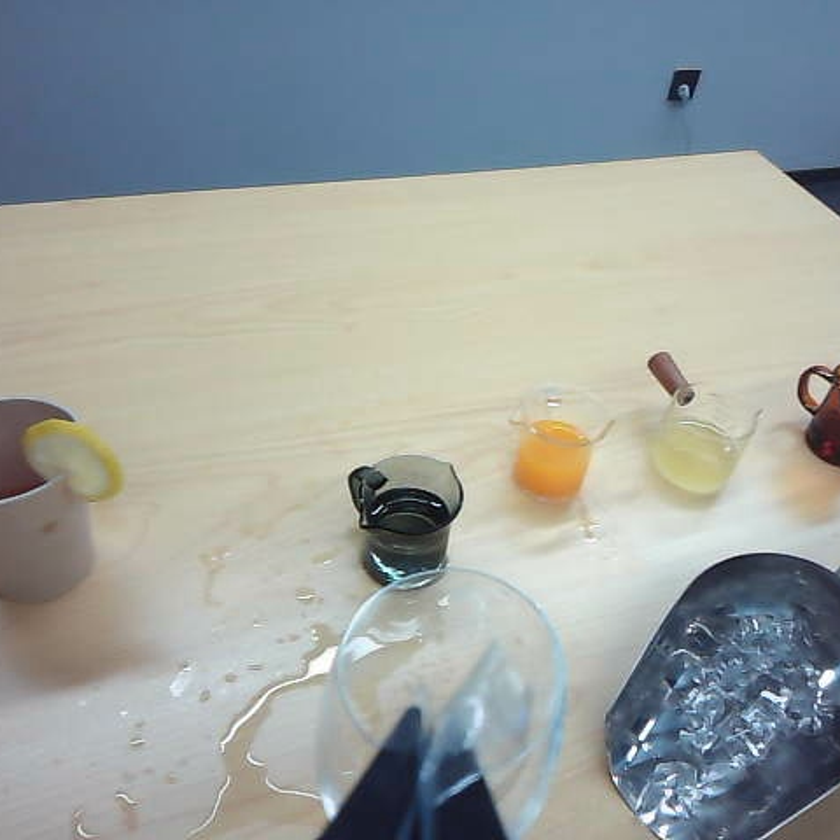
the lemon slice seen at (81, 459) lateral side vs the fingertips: left
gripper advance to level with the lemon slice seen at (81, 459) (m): 0.256
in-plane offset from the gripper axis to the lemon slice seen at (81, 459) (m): 0.195 to the left; 0.120 down
